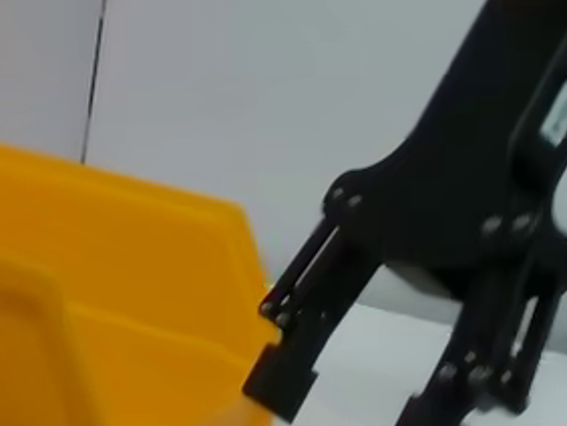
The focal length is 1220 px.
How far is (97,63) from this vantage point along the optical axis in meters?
0.862

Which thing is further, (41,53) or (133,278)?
(41,53)

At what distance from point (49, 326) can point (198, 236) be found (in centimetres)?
12.9

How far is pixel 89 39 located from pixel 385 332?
0.946 feet

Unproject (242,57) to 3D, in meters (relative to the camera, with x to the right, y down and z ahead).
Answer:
(-0.028, -0.107, 0.836)

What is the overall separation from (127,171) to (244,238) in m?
0.383

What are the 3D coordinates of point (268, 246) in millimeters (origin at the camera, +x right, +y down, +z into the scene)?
(-11, 23, 864)

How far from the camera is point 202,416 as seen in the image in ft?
1.451

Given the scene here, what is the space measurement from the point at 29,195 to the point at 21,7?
0.244m

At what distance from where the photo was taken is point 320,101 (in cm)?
83.0

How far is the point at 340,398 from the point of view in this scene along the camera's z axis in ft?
2.132

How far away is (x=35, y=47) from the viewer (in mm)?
777

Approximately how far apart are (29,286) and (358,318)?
0.425 metres

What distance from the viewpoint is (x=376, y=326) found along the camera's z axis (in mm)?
780

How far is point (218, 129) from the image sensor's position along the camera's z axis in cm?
85.3

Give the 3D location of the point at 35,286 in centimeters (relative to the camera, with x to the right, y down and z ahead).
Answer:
(-7.8, 2.3, 38.8)

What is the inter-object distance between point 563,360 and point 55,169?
38.0cm

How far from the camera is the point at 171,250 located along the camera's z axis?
51.6 cm

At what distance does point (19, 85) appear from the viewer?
2.523 ft

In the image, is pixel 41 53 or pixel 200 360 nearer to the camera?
pixel 200 360
